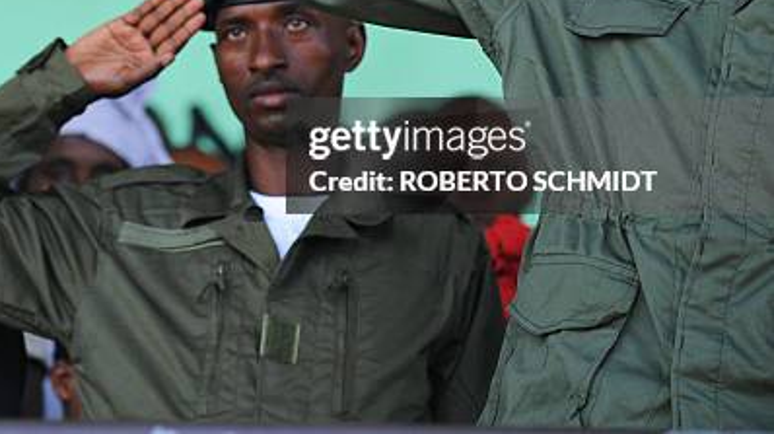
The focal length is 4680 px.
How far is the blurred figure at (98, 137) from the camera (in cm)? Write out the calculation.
Edges: (23, 182), (167, 141)
Actual size ≈ 32.4 cm
Size in pixels = √((167 − 23)² + (182 − 141)²) = 150 px
Depth = focal length × actual size / size in pixels = 4680 × 32.4 / 150 = 1010.9 cm
